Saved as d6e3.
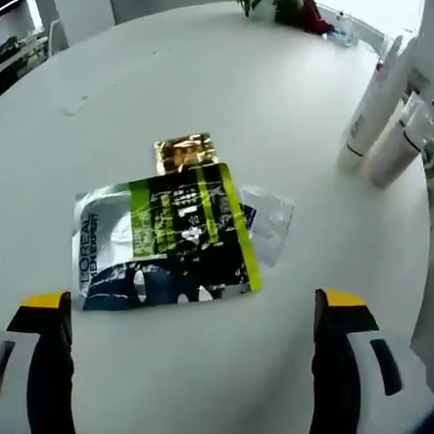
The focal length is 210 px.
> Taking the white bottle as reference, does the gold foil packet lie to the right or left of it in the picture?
left
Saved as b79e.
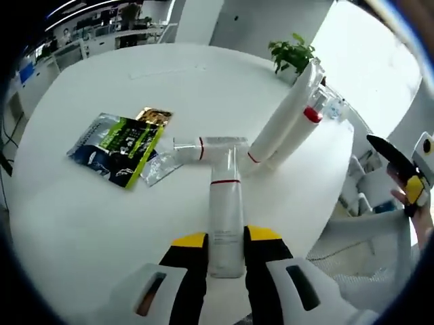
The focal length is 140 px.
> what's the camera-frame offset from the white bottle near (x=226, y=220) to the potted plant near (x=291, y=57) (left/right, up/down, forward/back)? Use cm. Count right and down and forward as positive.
41.2, -65.1, 48.8
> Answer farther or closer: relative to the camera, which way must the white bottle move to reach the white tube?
farther
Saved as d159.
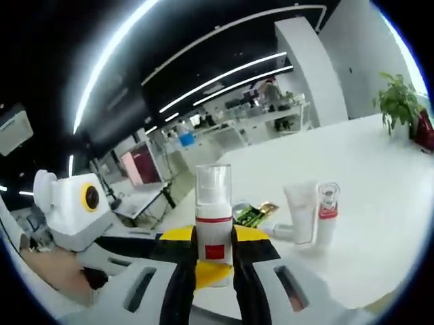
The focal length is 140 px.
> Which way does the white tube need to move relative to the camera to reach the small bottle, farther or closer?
closer
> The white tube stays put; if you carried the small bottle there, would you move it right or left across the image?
right
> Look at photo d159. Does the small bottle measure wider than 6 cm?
no
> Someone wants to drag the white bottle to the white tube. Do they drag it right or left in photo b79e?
right
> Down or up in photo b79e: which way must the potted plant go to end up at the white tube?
down
